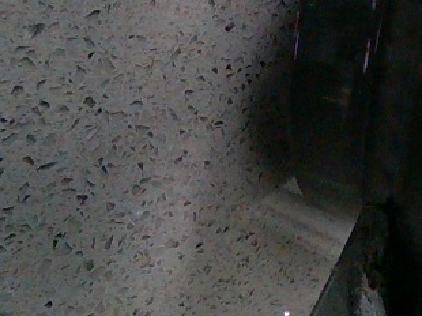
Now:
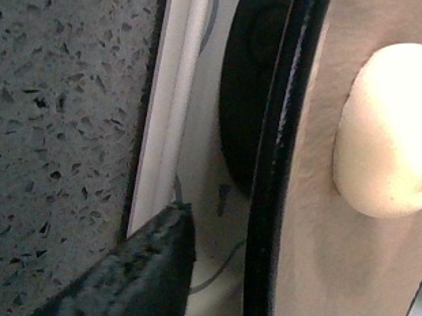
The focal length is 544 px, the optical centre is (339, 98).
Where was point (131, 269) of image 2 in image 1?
on the gripper
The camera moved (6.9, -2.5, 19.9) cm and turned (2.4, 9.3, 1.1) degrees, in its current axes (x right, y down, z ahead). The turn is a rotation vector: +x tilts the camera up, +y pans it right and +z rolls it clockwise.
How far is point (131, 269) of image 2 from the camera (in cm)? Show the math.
Match in image 1: it moves with the camera, so can't triangulate
Depth ≈ 7.8 cm
